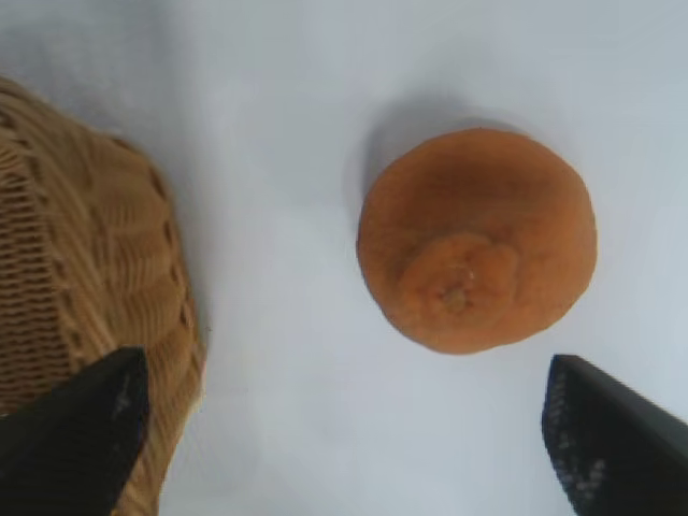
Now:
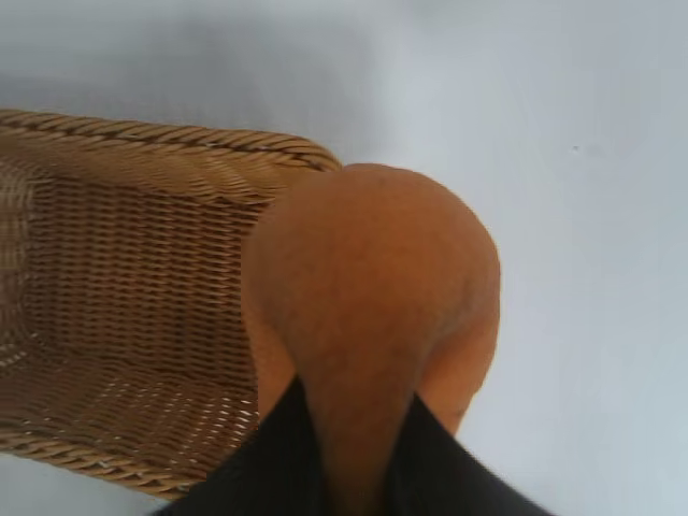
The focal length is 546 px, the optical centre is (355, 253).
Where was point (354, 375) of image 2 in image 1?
moved
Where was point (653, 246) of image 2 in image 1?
[565, 72]
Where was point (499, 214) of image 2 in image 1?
[343, 91]
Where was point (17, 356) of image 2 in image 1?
out of view
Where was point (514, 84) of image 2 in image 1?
out of view
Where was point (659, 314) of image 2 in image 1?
[596, 170]
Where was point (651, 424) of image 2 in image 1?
[620, 323]
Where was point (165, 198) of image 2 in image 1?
out of view
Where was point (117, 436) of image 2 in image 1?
out of view
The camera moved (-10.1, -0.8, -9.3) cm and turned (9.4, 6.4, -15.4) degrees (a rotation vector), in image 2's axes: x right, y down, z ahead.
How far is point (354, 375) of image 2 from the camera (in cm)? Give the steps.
In image 1: it moved, so can't triangulate
Estimated depth ~ 8.9 cm
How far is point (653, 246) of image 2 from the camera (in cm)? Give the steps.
In image 1: (565, 72)
Lens distortion: too large to triangulate
Estimated depth ~ 30.7 cm
